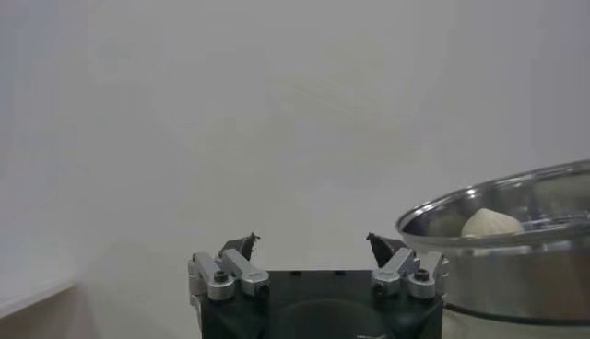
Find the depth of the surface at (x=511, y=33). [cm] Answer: Roughly 66.3 centimeters.
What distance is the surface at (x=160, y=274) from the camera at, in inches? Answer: That's 26.4 inches.
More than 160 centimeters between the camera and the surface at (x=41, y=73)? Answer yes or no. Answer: No.
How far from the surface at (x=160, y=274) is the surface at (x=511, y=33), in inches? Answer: Just about 37.1 inches.
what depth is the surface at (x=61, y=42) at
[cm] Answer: Looks like 65.3 centimeters.
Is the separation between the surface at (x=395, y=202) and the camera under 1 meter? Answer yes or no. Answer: Yes.
